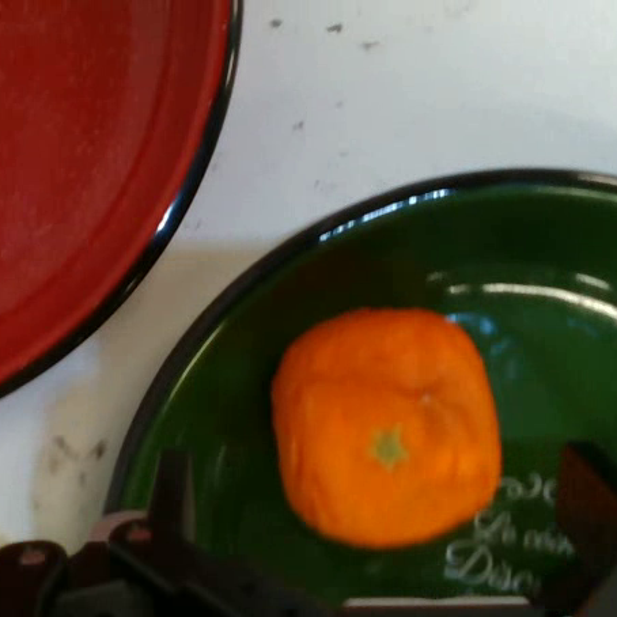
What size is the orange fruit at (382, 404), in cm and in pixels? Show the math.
Actual span: about 5.9 cm
Edge pixels: (369, 310), (403, 545)
Span in the image = sqrt((403 - 369)^2 + (545 - 310)^2) = 237 px
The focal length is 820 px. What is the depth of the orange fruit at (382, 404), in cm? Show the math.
Distance from the camera = focal length * actual span / span in the image = 820 * 5.9 / 237 = 20.4 cm
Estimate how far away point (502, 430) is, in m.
0.239
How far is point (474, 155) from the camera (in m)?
0.249
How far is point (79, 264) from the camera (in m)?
0.242
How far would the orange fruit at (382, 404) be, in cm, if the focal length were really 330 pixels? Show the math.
Distance from the camera = focal length * actual span / span in the image = 330 * 5.9 / 237 = 8.2 cm
